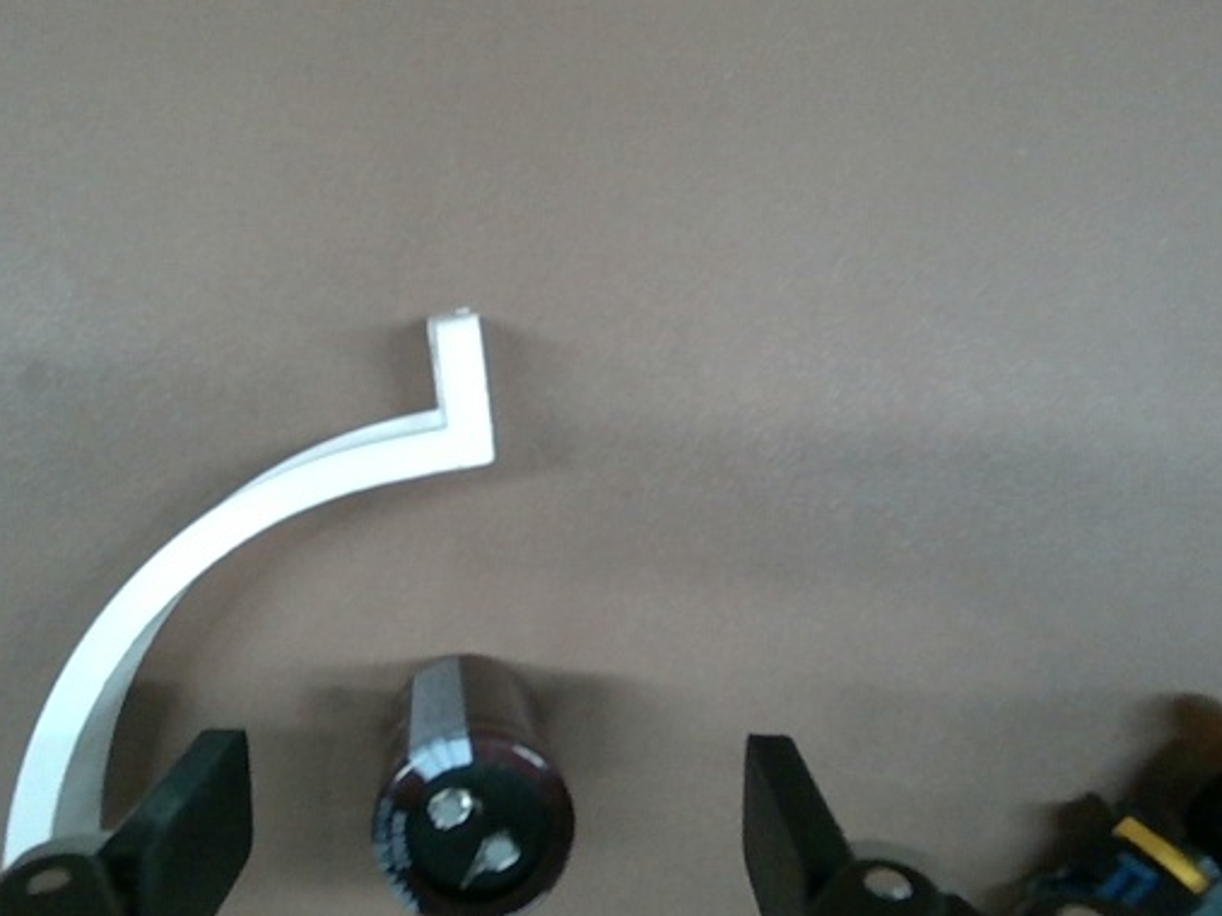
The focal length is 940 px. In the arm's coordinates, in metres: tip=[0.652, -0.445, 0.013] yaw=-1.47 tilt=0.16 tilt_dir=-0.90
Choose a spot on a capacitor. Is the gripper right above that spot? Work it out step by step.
Capacitor: pixel (476, 811)
Going straight down, the gripper lands at: (496, 795)
Error right in the picture ≈ -0.005 m
Error up in the picture ≈ 0.009 m
Picture right, in the arm's axes = (cos(yaw), sin(yaw)) = (cos(-1.47), sin(-1.47)) = (0.101, -0.995)
Picture up, in the arm's axes = (-sin(yaw), cos(yaw)) = (0.995, 0.101)
Move = error right × picture right + error up × picture up = -0.005 × (0.101, -0.995) + 0.009 × (0.995, 0.101) = (0.008, 0.006) m
Goal = tip + move = (0.652, -0.445) + (0.008, 0.006) = (0.660, -0.439) m
Length of the move = √(0.008² + 0.006²) = 0.010 m
Lined up (within 0.02 m)? 0.010 < 0.02, so yes
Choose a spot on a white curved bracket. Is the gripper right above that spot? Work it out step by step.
White curved bracket: pixel (56, 803)
Going straight down, the gripper lands at: (496, 795)
Error right in the picture ≈ -0.071 m
Error up in the picture ≈ 0.005 m
Picture right, in the arm's axes = (cos(yaw), sin(yaw)) = (cos(-1.47), sin(-1.47)) = (0.101, -0.995)
Picture up, in the arm's axes = (-sin(yaw), cos(yaw)) = (0.995, 0.101)
Move = error right × picture right + error up × picture up = -0.071 × (0.101, -0.995) + 0.005 × (0.995, 0.101) = (-0.002, 0.071) m
Goal = tip + move = (0.652, -0.445) + (-0.002, 0.071) = (0.650, -0.374) m
Length of the move = √((-0.002)² + 0.071²) = 0.071 m
Lined up (within 0.02 m)? 0.071 ≥ 0.02, so no
